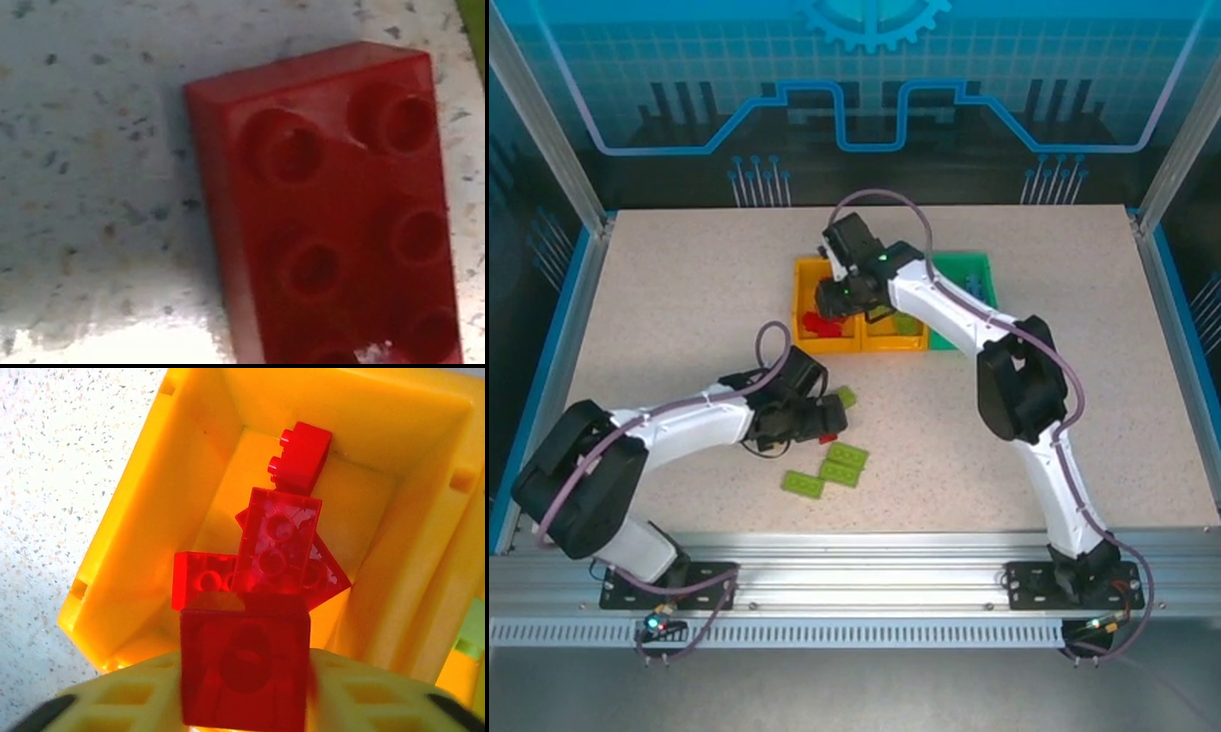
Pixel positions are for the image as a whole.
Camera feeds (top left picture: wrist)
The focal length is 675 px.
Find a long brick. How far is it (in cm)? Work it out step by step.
Location: (335, 264)
Edges: (225, 294), (451, 250)
Size in pixels = sqrt((451 - 225)**2 + (294 - 250)**2) = 230 px
Real size ~ 3.4 cm
Depth = focal length * real size / size in pixels = 675 * 3.4 / 230 = 10.0 cm
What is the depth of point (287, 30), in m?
0.106
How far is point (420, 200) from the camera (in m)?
0.094
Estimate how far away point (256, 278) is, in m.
0.092
